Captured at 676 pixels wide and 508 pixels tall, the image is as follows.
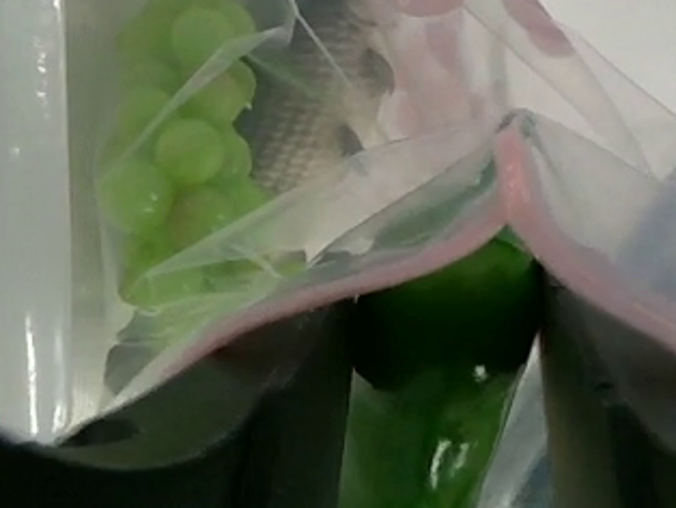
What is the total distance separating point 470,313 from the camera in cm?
12.5

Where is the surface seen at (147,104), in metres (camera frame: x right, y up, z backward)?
(-0.062, 0.050, -0.285)

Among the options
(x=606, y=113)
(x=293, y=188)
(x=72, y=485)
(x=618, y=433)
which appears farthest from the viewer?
(x=606, y=113)

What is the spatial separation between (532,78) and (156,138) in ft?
0.734

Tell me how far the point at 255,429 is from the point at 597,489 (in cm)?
3.7

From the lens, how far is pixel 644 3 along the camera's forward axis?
0.492 m

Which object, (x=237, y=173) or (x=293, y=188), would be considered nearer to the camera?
(x=237, y=173)

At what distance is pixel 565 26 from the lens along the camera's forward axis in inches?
17.39

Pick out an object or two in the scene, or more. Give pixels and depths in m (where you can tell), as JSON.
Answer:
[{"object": "pink zipper", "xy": [674, 308]}, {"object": "grey fish", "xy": [298, 104], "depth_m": 0.333}, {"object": "green chili pepper", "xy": [405, 502], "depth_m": 0.128}, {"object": "green grapes", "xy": [190, 147], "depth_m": 0.279}]

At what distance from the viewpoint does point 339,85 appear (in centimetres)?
34.7

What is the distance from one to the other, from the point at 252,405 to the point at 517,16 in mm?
370

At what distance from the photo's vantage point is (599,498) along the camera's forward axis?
0.283 feet

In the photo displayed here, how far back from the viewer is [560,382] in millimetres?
115

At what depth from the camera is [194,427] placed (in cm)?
7.7

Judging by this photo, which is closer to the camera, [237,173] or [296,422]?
[296,422]

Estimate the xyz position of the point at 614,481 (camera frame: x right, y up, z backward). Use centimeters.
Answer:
(2.6, -2.1, -7.8)

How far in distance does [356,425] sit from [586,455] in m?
0.047

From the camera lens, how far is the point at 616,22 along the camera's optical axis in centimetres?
47.3
